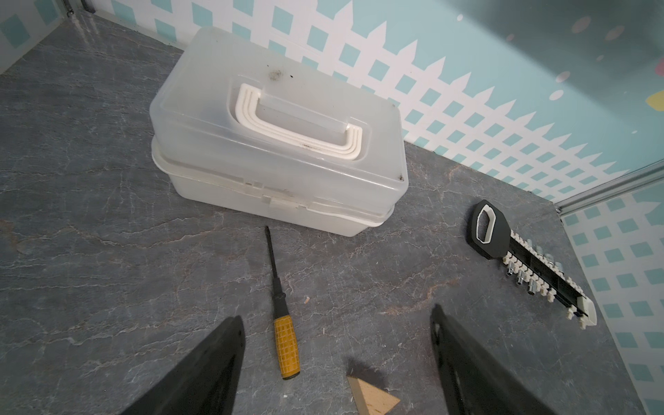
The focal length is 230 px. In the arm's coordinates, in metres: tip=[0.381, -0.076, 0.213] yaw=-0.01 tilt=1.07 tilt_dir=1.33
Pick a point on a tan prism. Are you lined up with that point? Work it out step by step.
Tan prism: at (372, 397)
Spot straight below the gripper: (263, 346)
Error right in the picture ≈ 0.116 m
Error up in the picture ≈ -0.044 m
Picture right, in the arm's axes = (cos(yaw), sin(yaw)) = (cos(-0.01), sin(-0.01)) = (1.000, -0.010)
Picture up, in the arm's axes = (-sin(yaw), cos(yaw)) = (0.010, 1.000)
Move = error right · picture right + error up · picture up = 0.116 · (1.000, -0.010) + (-0.044) · (0.010, 1.000) = (0.116, -0.045) m
Goal = tip + move = (0.381, -0.076) + (0.116, -0.045) = (0.497, -0.121) m
Length of the move = √(0.116² + (-0.045)²) = 0.124 m
Lined up (within 0.02 m)? 0.124 ≥ 0.02, so no
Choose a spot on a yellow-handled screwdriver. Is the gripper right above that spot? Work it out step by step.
Yellow-handled screwdriver: at (284, 341)
Spot straight below the gripper: (263, 346)
Error right in the picture ≈ 0.018 m
Error up in the picture ≈ 0.003 m
Picture right, in the arm's axes = (cos(yaw), sin(yaw)) = (cos(-0.01), sin(-0.01)) = (1.000, -0.010)
Picture up, in the arm's axes = (-sin(yaw), cos(yaw)) = (0.010, 1.000)
Move = error right · picture right + error up · picture up = 0.018 · (1.000, -0.010) + 0.003 · (0.010, 1.000) = (0.018, 0.003) m
Goal = tip + move = (0.381, -0.076) + (0.018, 0.003) = (0.399, -0.073) m
Length of the move = √(0.018² + 0.003²) = 0.018 m
Lined up (within 0.02 m)? 0.018 < 0.02, so yes
